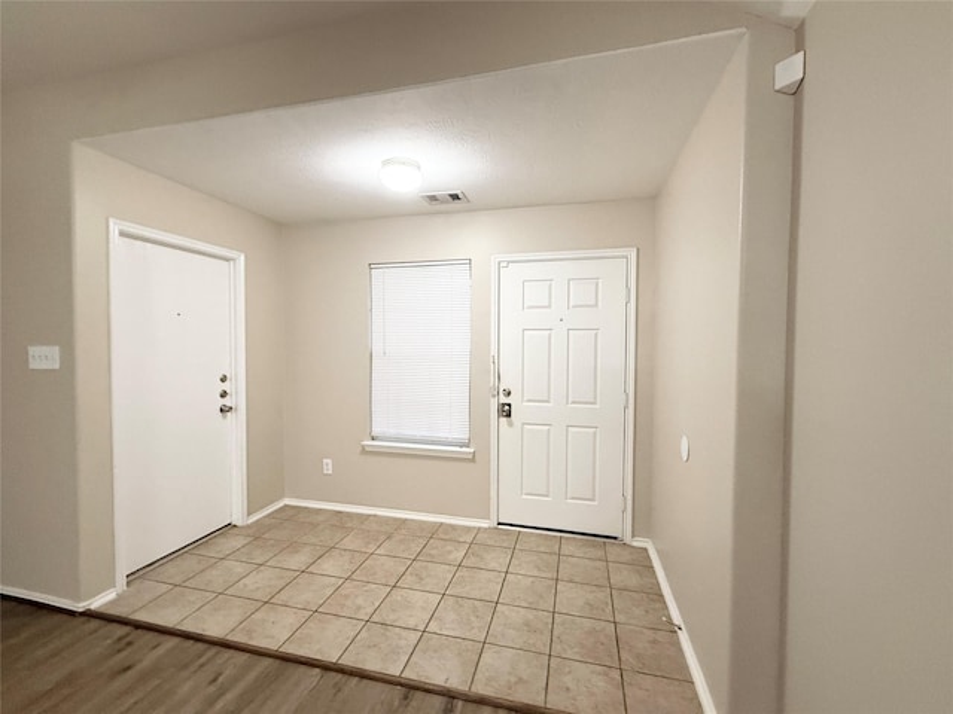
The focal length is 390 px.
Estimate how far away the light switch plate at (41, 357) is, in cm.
197.9
